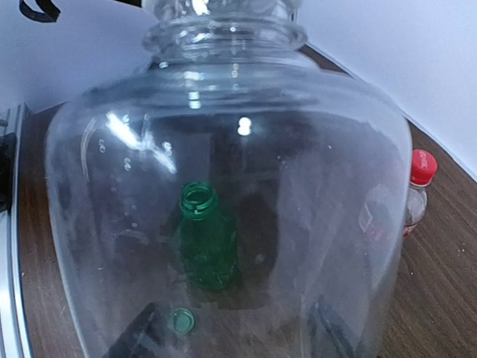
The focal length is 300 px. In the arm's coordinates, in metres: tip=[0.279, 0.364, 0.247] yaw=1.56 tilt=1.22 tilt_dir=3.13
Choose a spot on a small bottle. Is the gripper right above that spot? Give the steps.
Small bottle: pixel (424, 165)
Spot straight below the gripper: below the image
Gap right in the image ≈ 0.167 m
Gap up in the image ≈ 0.129 m
Image right, in the arm's axes = (cos(yaw), sin(yaw)) = (cos(1.56), sin(1.56)) = (0.011, 1.000)
Image up, in the arm's axes = (-sin(yaw), cos(yaw)) = (-1.000, 0.011)
Move = gap right × image right + gap up × image up = 0.167 × (0.011, 1.000) + 0.129 × (-1.000, 0.011) = (-0.127, 0.168) m
Target = tip + move = (0.279, 0.364) + (-0.127, 0.168) = (0.152, 0.532) m
Distance to move = √((-0.127)² + 0.168²) = 0.211 m
Lined up (within 0.02 m)? 0.211 ≥ 0.02, so no
